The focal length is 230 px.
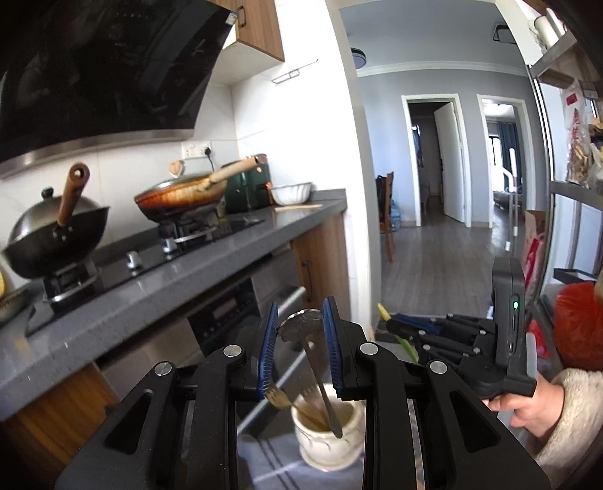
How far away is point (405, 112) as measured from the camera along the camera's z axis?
2743 millimetres

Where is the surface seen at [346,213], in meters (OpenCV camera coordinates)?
(0.204, -0.164, 1.033)

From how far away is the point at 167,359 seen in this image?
0.333 meters

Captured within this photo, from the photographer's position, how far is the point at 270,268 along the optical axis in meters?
0.599

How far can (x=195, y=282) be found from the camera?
368 millimetres

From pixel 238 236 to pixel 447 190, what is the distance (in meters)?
4.120

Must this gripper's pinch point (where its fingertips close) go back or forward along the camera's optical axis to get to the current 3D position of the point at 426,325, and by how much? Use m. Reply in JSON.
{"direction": "forward", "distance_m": 0.082}

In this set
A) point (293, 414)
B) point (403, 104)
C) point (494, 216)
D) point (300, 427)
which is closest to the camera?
point (300, 427)

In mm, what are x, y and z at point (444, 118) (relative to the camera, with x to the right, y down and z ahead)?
(2359, -2172, 2856)

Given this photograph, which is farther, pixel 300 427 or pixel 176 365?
pixel 176 365

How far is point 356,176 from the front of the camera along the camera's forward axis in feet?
3.117

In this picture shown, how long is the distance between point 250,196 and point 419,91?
127.54 inches

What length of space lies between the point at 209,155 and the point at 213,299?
2.836 ft

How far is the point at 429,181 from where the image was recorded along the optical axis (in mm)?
4123

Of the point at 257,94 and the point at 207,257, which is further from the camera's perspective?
the point at 257,94

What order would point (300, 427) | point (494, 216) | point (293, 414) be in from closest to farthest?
point (300, 427) → point (293, 414) → point (494, 216)

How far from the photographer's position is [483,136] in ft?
7.517

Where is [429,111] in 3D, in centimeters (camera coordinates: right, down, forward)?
(236.8, -255.5, 324.8)

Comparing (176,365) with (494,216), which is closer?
(176,365)

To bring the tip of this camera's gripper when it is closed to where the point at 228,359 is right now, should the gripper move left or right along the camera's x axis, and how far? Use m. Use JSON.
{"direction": "left", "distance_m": 0.026}

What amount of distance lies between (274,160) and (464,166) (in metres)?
3.099

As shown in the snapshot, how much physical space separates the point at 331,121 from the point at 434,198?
4.411 meters

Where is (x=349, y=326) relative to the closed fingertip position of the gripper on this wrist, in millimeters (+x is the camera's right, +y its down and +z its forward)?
(21, -2, -36)

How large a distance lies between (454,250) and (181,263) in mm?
2615

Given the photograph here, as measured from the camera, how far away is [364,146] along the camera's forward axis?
0.993 metres

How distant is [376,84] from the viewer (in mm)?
2762

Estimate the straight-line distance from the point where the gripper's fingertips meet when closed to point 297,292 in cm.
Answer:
51.5
